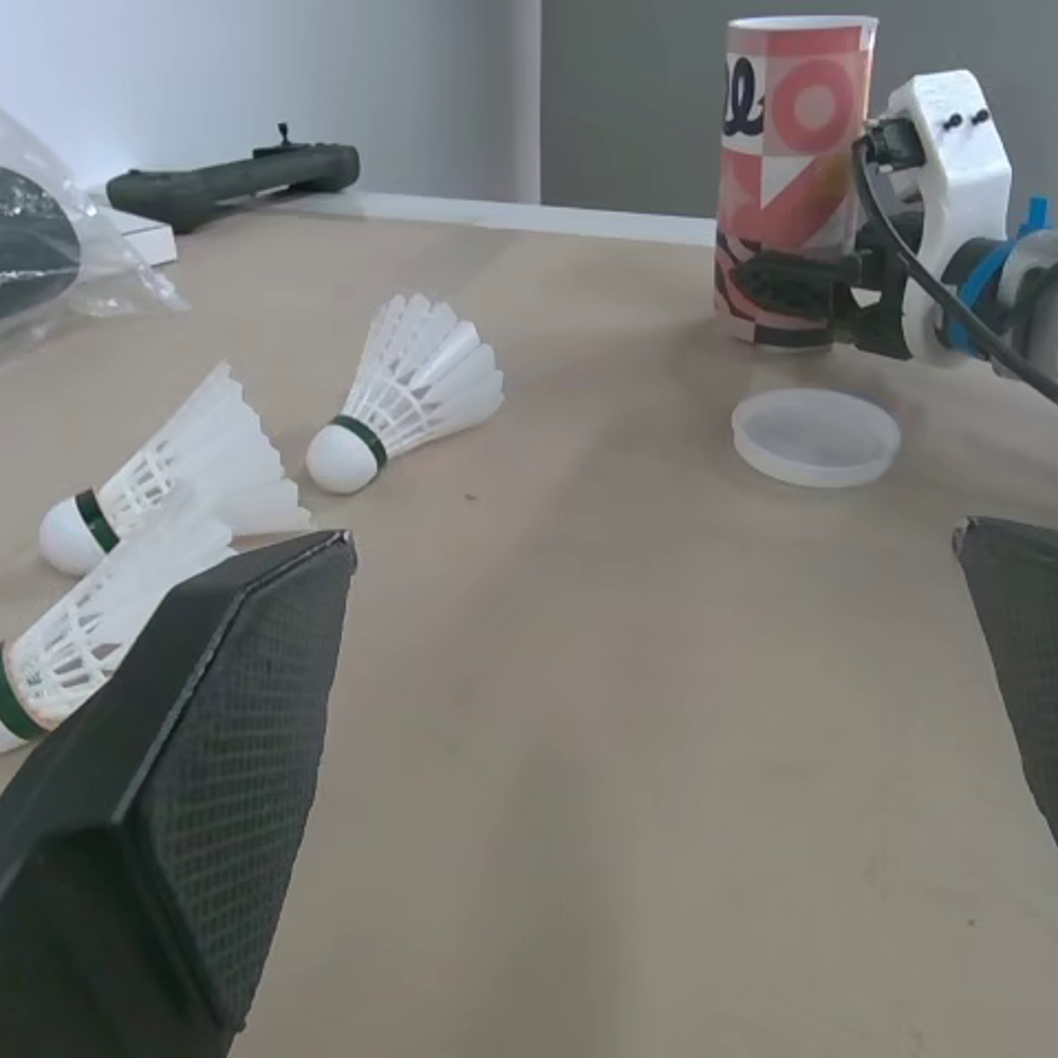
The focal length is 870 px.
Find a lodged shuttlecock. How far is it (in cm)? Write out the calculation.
Position in the image: (214, 446)
Edges: (52, 563), (270, 442)
Size in the image = sqrt((270 - 52)^2 + (563 - 442)^2) = 249 px
True size: about 8.0 cm
Distance from the camera = focal length * true size / size in the image = 870 * 8.0 / 249 = 28.0 cm
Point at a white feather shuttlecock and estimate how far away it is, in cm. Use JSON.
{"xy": [14, 693], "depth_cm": 21.1}
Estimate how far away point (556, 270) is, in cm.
60.8
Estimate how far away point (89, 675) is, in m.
0.220
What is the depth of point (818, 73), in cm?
39.6
